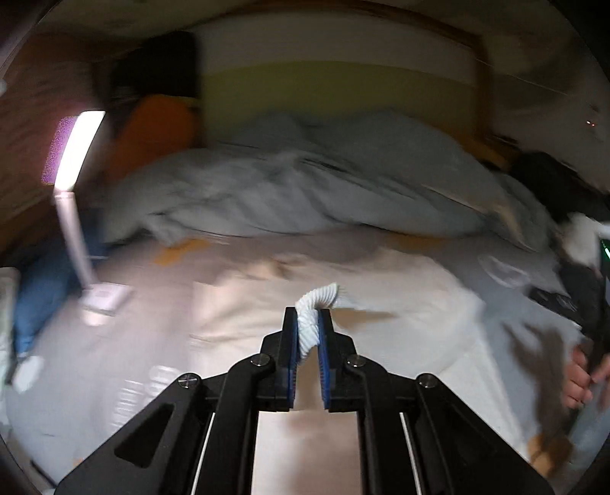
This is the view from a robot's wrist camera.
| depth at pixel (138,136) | 27 in |
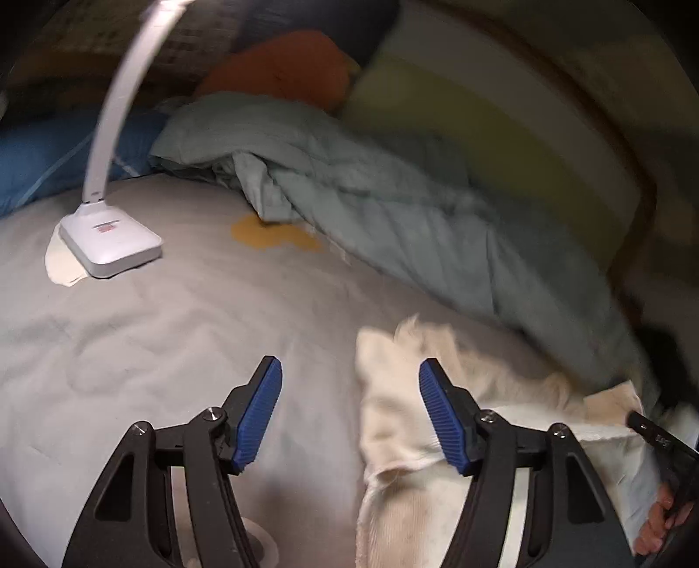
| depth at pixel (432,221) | 18 in |
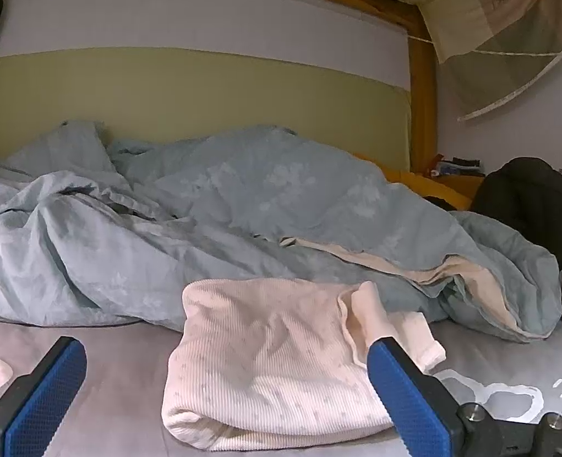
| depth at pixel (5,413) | 2 in |
